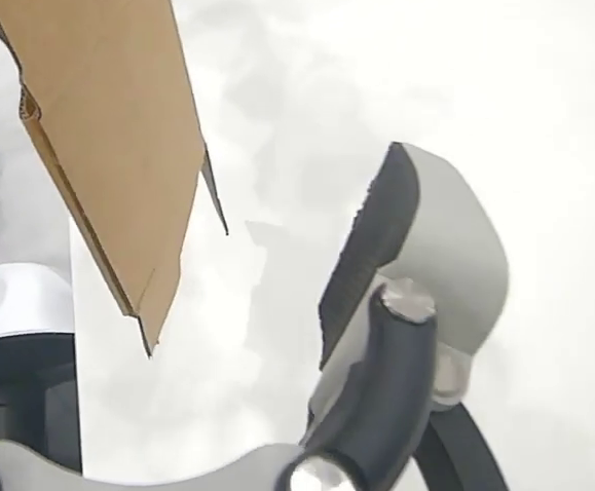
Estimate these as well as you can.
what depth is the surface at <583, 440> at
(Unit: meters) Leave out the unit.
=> 0.278
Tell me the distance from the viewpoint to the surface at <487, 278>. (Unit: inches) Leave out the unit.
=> 3.6
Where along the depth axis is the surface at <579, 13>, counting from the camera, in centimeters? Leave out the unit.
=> 35.3
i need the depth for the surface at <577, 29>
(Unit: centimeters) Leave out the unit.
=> 34.9
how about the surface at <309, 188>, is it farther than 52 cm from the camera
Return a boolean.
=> false
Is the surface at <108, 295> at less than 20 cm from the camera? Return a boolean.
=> false
